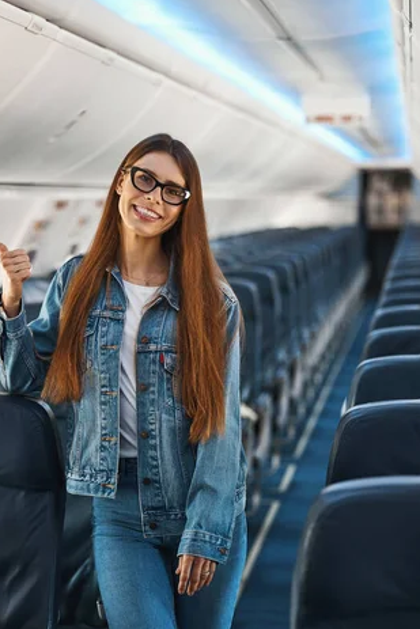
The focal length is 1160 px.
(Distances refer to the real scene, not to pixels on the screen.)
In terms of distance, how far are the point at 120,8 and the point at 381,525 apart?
18.2 feet

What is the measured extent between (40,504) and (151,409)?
49 centimetres

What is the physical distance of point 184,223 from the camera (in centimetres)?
316

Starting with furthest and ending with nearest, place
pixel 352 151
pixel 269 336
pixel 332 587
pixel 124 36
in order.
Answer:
pixel 352 151 > pixel 269 336 > pixel 124 36 > pixel 332 587

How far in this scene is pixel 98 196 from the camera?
10.9 m

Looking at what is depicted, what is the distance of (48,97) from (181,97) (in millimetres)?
2736

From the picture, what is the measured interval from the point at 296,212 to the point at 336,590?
28776 millimetres

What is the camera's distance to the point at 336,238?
19.5 m

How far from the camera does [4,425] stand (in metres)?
3.26

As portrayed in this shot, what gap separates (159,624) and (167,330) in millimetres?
764

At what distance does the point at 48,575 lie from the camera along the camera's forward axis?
10.6 feet

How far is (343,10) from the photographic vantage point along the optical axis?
23.2 ft

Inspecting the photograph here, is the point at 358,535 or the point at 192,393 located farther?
the point at 192,393

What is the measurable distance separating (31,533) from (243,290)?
4574 millimetres

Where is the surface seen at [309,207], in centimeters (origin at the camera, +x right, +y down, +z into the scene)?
(265, -287, 3097)

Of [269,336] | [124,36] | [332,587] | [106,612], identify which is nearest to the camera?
[332,587]

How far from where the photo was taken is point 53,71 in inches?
272

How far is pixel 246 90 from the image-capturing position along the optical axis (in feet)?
39.4

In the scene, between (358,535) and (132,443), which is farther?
(132,443)

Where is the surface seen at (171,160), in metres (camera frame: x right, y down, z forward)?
(-0.10, -0.41, 3.13)

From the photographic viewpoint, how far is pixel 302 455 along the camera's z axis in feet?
33.6

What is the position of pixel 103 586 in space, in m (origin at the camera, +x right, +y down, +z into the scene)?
(-0.27, 0.70, 2.98)

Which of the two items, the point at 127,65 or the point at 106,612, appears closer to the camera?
the point at 106,612
